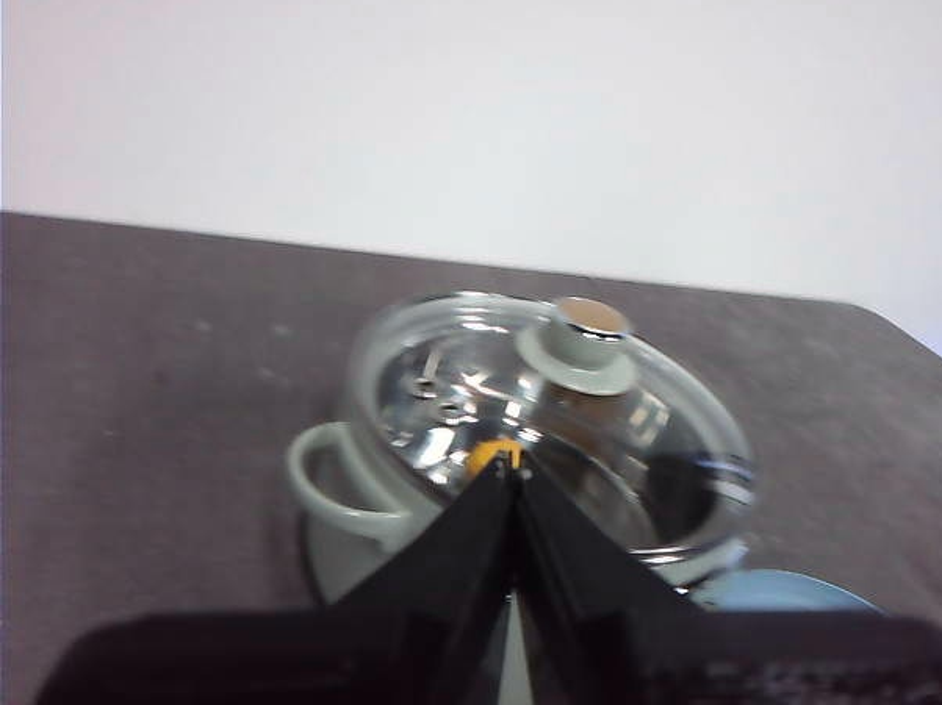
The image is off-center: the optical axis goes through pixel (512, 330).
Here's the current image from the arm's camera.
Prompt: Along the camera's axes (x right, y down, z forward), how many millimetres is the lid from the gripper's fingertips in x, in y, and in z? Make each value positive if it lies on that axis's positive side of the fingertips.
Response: (-33, 2, 319)

